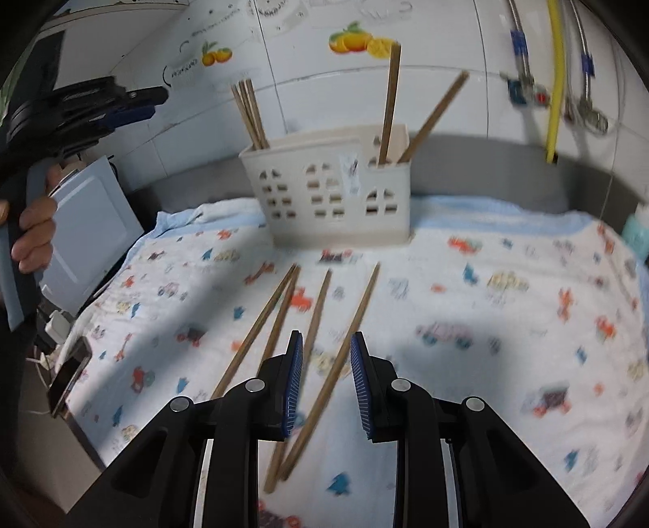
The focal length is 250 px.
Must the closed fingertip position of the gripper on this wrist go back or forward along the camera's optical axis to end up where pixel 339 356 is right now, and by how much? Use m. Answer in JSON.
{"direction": "forward", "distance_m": 0.080}

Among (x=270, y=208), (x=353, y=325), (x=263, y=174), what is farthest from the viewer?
(x=270, y=208)

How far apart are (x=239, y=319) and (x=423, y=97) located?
395 millimetres

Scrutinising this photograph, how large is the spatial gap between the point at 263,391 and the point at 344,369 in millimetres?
139

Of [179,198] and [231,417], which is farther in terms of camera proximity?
[179,198]

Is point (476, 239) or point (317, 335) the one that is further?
point (476, 239)

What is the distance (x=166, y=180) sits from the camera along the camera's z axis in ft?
1.495

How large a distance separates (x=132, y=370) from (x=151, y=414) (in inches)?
3.08

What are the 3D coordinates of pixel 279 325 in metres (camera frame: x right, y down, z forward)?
(-0.045, 0.050, 0.250)

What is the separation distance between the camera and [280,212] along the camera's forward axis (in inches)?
12.12

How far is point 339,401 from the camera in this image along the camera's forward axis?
182 mm

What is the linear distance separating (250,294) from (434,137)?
33.7 centimetres

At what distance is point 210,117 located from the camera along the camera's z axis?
0.365 m

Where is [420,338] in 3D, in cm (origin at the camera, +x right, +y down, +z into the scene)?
(8.7, 5.6, 20.8)

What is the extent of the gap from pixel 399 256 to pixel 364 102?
0.242 meters

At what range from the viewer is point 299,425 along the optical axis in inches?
6.77

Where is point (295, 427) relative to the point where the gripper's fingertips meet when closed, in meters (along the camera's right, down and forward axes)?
(-0.024, 0.083, 0.042)

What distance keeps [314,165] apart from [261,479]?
0.295 metres

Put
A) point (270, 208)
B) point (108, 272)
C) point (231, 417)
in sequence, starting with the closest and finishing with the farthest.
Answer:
point (231, 417), point (270, 208), point (108, 272)

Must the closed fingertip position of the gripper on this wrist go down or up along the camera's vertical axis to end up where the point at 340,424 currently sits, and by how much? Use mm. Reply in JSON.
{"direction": "down", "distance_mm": 77}

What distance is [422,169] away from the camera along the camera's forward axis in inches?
13.33

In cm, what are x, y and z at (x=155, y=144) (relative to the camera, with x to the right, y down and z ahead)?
(-39.0, -30.4, 41.9)

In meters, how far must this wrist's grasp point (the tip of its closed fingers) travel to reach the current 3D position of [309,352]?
0.098

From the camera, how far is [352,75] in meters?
0.280

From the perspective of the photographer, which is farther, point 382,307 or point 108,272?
point 108,272

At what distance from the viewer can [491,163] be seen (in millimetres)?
294

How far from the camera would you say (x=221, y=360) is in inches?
9.05
